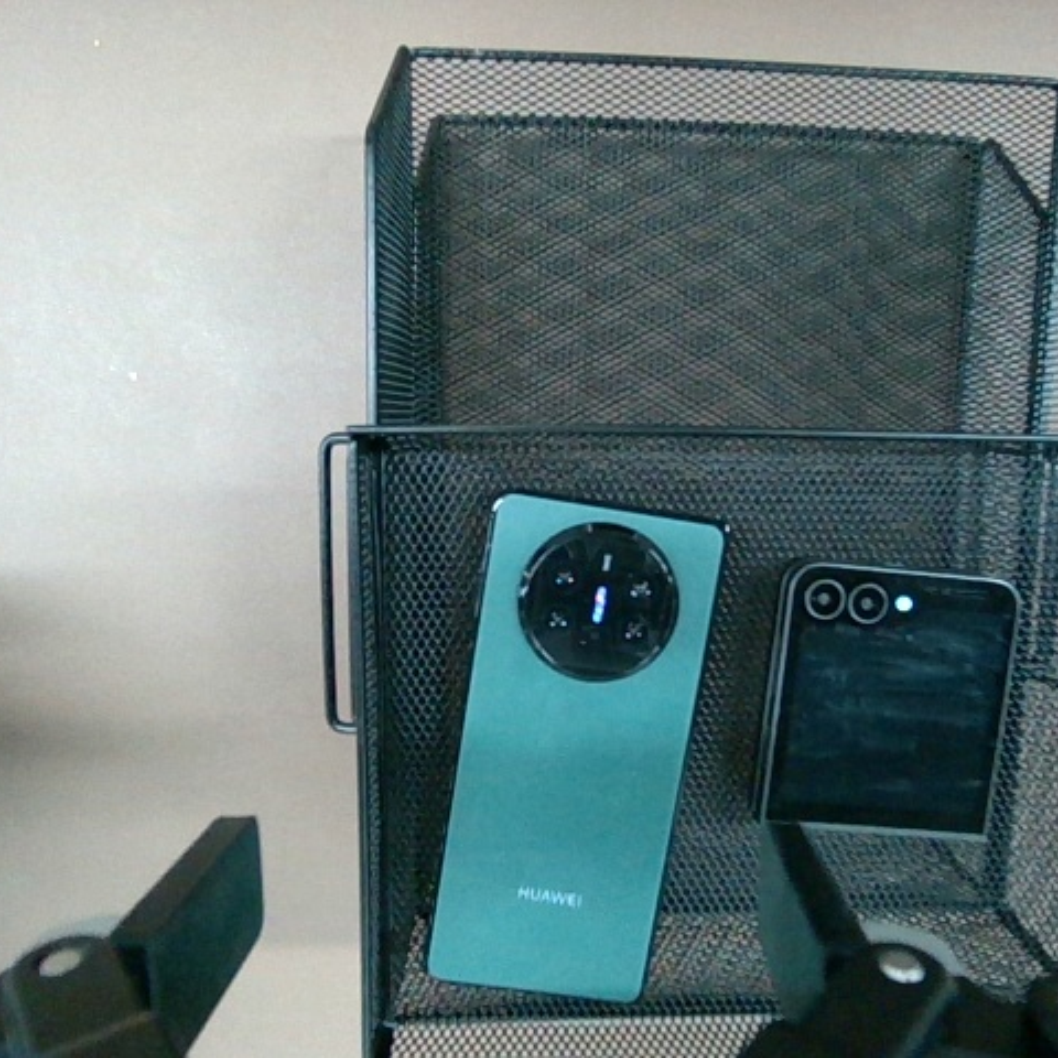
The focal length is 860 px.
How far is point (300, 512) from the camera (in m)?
0.380
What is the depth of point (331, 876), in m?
0.398
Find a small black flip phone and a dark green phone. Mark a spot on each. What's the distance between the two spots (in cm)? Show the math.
Small black flip phone: at (889, 697), depth ≈ 25.9 cm
Dark green phone: at (578, 750), depth ≈ 25.8 cm
Offset in the image plane ≈ 9.6 cm
Depth offset = 25.9 - 25.8 = 0.1 cm
Distance = √(offset in the image plane² + depth offset²) = √(9.6² + 0.1²) = 9.6 cm
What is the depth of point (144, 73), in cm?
35.7
